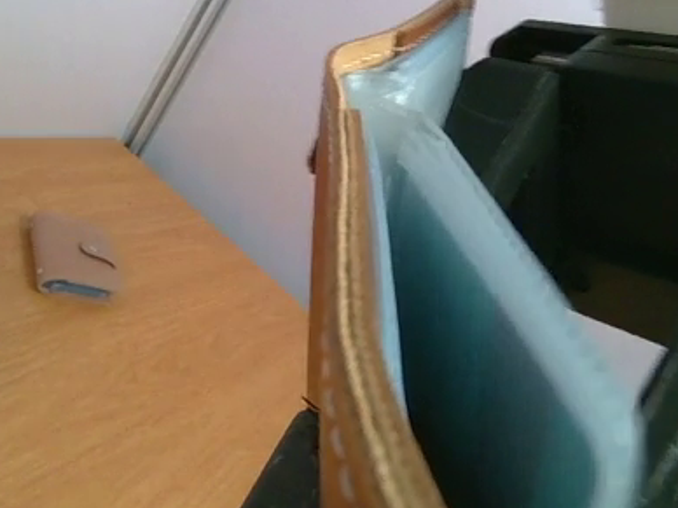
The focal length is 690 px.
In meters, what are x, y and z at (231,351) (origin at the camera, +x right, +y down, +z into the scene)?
(-0.111, 0.100, 0.719)

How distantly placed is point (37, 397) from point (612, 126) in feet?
1.637

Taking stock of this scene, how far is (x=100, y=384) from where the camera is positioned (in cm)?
57.6

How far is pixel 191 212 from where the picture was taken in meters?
0.919

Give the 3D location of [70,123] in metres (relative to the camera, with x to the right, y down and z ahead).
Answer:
(-0.345, -0.169, 0.874)

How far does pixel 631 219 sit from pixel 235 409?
54.5 centimetres

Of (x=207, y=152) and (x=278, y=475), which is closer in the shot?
(x=278, y=475)

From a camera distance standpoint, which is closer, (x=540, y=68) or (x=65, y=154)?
(x=540, y=68)

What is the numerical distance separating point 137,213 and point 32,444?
386 millimetres

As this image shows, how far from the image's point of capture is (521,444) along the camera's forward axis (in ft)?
0.213

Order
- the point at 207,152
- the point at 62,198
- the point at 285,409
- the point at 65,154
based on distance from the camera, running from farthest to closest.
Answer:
the point at 207,152
the point at 65,154
the point at 62,198
the point at 285,409

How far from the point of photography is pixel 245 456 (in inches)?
23.91

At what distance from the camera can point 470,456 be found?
73 millimetres

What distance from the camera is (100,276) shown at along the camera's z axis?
65.8cm

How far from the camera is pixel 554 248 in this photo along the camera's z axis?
169 millimetres

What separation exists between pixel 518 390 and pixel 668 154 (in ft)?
0.316

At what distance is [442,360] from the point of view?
0.078 meters
